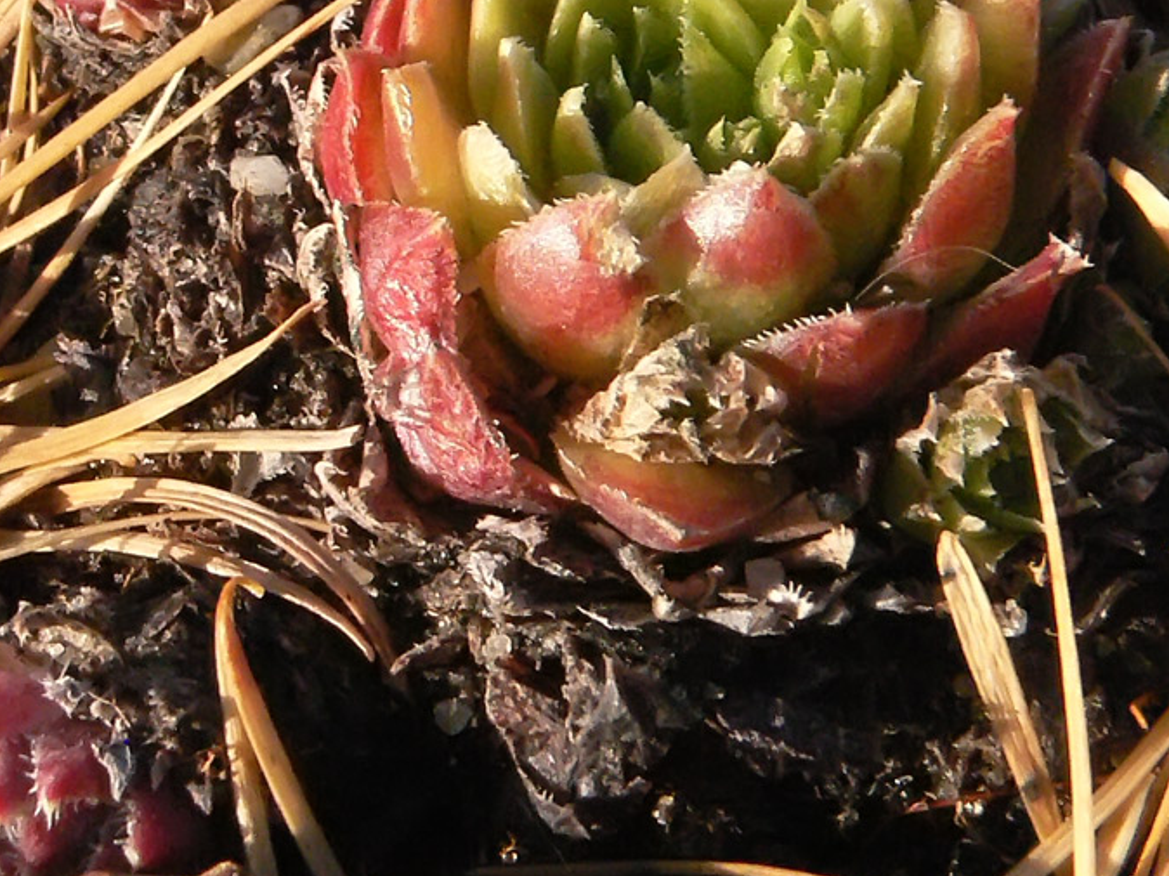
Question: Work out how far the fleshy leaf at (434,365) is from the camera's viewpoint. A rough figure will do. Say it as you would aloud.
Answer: five inches

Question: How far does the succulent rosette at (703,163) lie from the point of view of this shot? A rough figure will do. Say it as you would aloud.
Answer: six inches

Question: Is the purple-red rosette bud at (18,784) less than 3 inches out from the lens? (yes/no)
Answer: no

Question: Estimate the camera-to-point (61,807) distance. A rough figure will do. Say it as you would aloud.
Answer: six inches

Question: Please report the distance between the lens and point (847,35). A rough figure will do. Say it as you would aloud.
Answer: six inches

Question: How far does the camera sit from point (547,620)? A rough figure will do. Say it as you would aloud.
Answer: six inches

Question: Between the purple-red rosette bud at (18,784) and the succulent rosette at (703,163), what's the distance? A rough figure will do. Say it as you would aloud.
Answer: two inches

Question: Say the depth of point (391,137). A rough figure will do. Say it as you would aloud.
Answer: six inches

